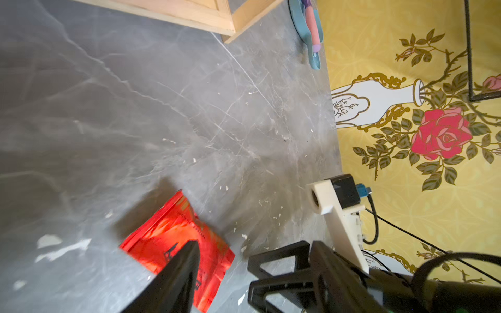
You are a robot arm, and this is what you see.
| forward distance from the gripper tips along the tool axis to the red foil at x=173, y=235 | 4.1 centimetres. |
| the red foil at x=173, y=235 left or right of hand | Left. |
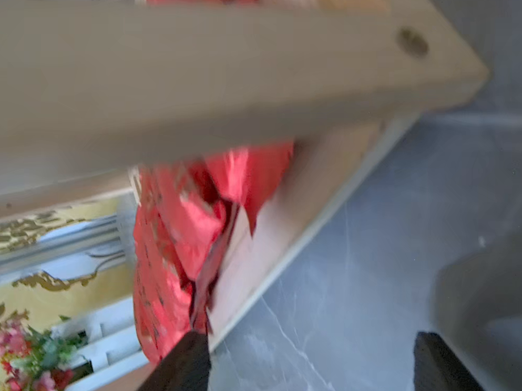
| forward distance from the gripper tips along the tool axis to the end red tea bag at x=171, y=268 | 6.3 centimetres. |
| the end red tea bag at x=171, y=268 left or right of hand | Left. |
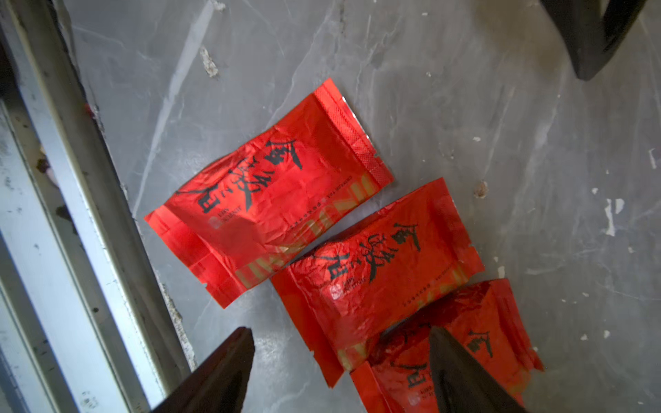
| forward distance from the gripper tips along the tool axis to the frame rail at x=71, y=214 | 3.9 centimetres. |
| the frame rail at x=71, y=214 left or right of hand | Left. |
